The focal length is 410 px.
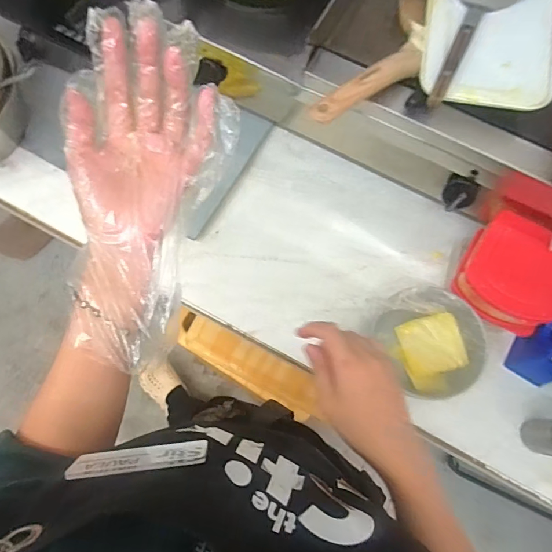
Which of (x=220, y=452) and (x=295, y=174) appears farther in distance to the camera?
(x=295, y=174)

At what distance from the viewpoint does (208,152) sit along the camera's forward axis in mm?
313

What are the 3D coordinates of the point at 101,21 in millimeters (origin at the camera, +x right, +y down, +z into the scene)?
(-117, -167, 286)

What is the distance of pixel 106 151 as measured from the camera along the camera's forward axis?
312 millimetres

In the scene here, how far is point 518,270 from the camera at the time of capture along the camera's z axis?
56.6 cm

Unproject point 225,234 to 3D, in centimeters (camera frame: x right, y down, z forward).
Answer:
(-8.2, -6.3, 66.8)

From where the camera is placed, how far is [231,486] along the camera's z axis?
0.766 ft

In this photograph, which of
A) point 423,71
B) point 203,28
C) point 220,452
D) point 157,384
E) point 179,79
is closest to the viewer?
point 220,452

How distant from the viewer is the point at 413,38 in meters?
0.542

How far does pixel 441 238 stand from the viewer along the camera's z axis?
0.672 metres

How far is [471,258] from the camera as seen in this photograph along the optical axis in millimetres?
597

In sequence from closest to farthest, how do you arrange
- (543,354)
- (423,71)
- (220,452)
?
(220,452) → (423,71) → (543,354)

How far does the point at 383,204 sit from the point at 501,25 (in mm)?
247

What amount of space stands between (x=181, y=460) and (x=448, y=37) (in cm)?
54.4

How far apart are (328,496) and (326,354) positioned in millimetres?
127

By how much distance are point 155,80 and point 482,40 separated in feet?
1.361

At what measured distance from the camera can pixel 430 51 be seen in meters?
0.524

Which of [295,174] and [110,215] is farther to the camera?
[295,174]

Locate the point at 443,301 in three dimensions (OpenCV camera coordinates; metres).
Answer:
(0.226, 0.038, 0.579)

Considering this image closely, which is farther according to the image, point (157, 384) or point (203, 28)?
point (157, 384)

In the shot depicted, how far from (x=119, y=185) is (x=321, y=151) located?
44.9cm

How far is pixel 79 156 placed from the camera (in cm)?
30.2

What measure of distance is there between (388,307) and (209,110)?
0.357m
